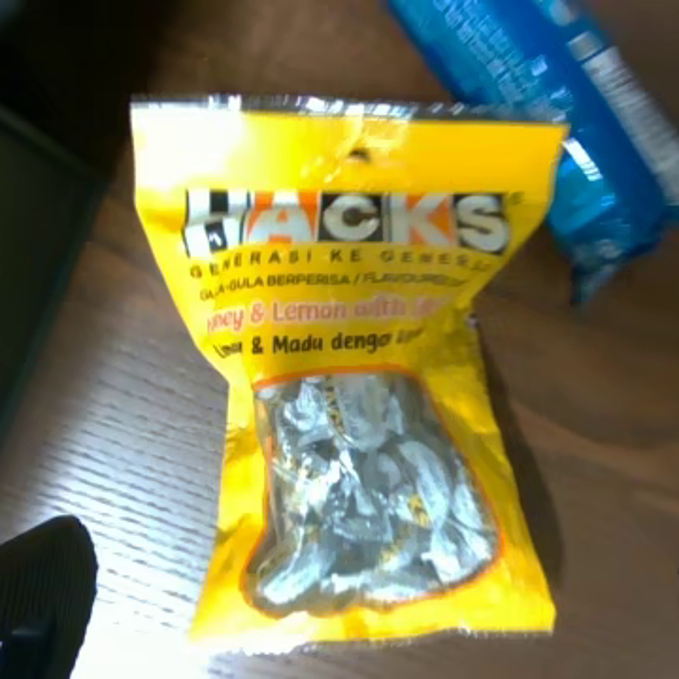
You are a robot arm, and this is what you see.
jaw alignment to the dark blue snack packet:
Right: 1 inch, then up: 3 inches.
forward fingertip travel left to the dark blue snack packet:
4 inches.
fingertip offset to the yellow bag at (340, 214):
Left: 0 inches, then up: 1 inch, then forward: 4 inches.
